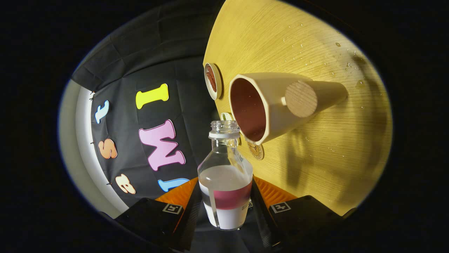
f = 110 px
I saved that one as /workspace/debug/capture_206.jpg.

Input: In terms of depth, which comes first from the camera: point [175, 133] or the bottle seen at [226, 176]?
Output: bottle seen at [226, 176]
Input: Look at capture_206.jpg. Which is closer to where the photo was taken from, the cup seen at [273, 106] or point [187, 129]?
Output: cup seen at [273, 106]
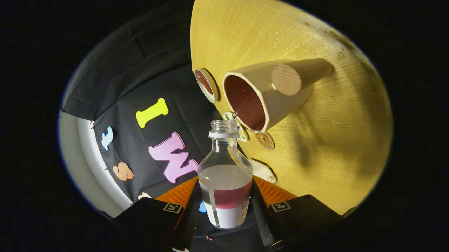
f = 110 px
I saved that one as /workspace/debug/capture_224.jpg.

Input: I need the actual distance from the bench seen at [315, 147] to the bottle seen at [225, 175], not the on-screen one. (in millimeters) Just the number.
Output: 227
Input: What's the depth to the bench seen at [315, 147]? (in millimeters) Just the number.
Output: 204
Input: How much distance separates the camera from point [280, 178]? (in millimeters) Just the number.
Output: 462
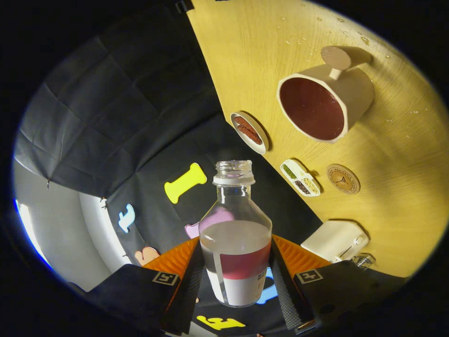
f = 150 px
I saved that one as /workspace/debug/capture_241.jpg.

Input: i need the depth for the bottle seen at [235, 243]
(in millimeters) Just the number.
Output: 96
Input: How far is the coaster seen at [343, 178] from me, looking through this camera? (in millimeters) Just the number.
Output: 293
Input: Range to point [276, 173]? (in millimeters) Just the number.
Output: 769
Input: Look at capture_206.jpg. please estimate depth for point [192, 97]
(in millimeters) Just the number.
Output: 764
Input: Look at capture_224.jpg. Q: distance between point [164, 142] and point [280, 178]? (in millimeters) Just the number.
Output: 778
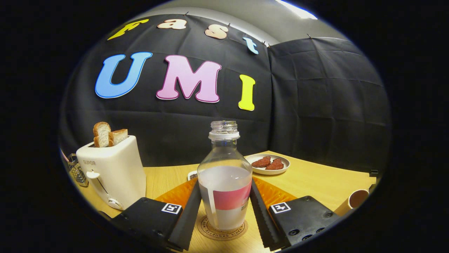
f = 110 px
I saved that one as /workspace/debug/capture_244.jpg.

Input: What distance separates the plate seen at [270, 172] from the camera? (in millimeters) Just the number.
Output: 386
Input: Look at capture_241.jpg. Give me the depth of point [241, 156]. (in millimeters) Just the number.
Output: 870
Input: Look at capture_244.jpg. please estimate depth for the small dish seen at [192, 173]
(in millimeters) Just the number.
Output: 363
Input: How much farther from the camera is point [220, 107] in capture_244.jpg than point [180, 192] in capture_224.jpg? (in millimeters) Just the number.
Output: 563
